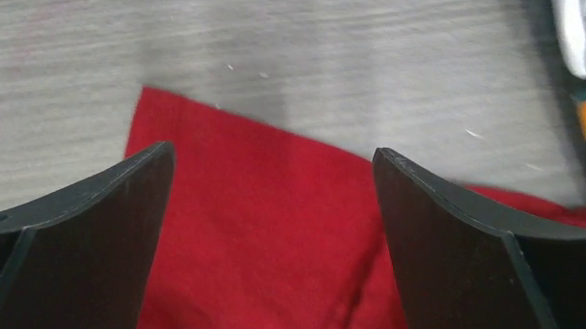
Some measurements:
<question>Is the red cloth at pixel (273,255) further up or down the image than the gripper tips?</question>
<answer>Down.</answer>
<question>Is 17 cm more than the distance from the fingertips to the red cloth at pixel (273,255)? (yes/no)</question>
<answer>Yes.</answer>
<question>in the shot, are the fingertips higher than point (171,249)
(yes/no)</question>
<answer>Yes.</answer>
